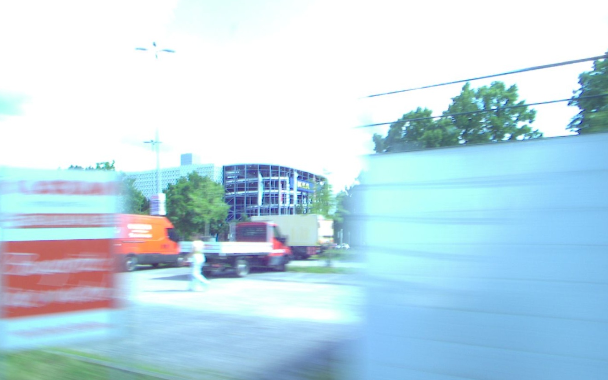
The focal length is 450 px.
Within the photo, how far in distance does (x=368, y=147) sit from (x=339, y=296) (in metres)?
9.15

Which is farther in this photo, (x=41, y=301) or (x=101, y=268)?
(x=101, y=268)

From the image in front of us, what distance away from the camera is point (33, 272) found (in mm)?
2935

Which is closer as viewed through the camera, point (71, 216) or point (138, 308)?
point (71, 216)

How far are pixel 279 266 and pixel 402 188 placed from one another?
17722 millimetres

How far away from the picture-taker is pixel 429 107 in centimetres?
302

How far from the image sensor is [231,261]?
17866mm

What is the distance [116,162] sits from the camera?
245 feet

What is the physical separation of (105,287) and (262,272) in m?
16.9

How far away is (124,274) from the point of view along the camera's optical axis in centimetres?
330

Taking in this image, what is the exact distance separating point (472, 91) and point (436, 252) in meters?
0.99

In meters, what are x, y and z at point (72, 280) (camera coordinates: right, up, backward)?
(-1.66, -0.62, -3.08)

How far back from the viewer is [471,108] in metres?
2.94

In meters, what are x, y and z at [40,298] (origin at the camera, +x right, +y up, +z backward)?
(-1.82, -0.72, -2.94)

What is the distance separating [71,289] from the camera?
10.1 feet

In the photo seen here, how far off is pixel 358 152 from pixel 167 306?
7.56 m

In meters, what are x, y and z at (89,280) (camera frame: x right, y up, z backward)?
(-1.57, -0.63, -3.14)

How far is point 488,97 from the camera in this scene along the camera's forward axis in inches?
114

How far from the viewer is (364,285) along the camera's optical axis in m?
3.14

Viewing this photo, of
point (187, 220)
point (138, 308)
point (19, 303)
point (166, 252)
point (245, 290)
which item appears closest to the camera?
point (19, 303)

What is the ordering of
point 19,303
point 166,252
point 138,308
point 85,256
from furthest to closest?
point 166,252 → point 138,308 → point 85,256 → point 19,303

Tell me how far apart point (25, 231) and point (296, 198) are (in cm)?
6490

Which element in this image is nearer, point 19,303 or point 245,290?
point 19,303
